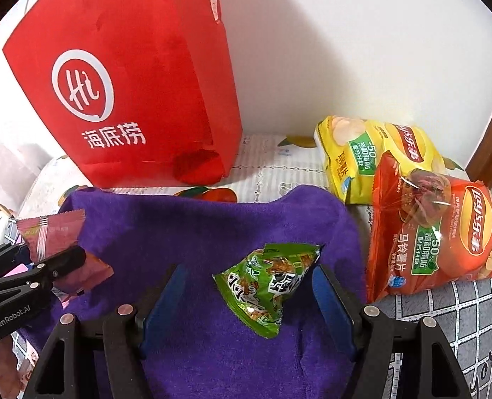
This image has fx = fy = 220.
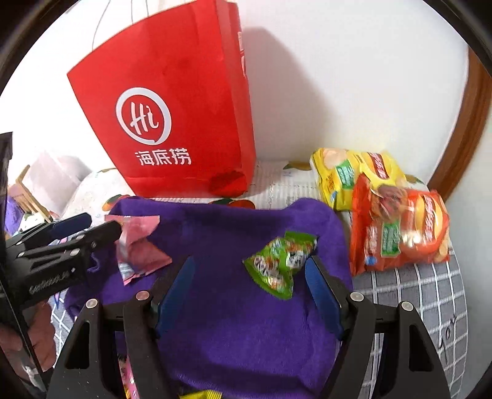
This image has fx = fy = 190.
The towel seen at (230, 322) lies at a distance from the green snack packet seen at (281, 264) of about 8.8 cm.
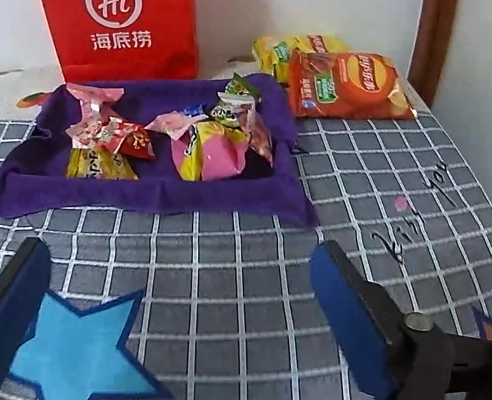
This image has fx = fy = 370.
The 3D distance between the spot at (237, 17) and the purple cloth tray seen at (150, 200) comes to 40.8 cm.
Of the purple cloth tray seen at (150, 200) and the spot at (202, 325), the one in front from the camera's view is the spot at (202, 325).
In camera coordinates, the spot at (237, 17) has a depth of 61.5 cm.
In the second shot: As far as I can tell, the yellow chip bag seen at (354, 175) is 23.2 cm from the camera.
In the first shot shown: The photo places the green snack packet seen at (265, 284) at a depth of 12.8 cm.
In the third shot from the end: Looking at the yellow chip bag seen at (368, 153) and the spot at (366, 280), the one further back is the yellow chip bag seen at (368, 153).
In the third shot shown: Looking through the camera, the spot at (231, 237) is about 38.2 cm away.
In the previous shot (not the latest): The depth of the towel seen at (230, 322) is 17.8 cm.
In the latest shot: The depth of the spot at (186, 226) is 39.3 cm.
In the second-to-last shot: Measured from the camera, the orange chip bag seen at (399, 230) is 17.3 cm away.
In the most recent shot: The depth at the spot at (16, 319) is 7.8 cm.
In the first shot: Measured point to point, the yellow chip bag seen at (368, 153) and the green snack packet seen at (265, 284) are 15.4 cm apart.
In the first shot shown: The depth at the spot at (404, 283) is 13.0 cm.
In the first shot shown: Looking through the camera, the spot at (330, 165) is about 21.3 cm away.
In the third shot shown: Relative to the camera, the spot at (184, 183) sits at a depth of 39.1 cm.
